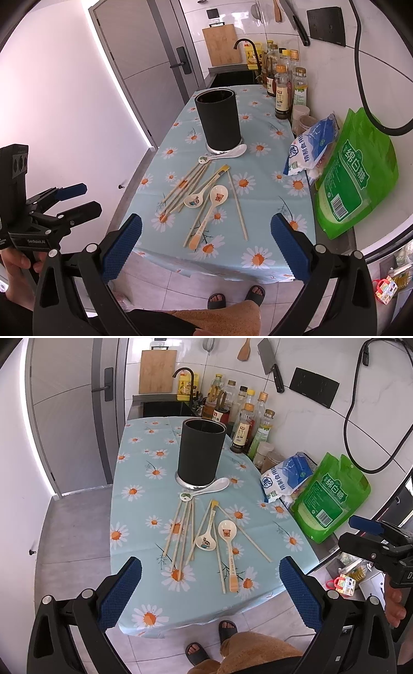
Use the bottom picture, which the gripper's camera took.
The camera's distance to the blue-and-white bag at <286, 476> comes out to 46 centimeters.
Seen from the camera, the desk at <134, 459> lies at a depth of 51 centimeters.
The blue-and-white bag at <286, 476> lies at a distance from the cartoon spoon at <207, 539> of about 30 centimeters.
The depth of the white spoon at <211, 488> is 46 centimeters.
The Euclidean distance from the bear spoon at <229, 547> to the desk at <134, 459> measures 40 centimeters.
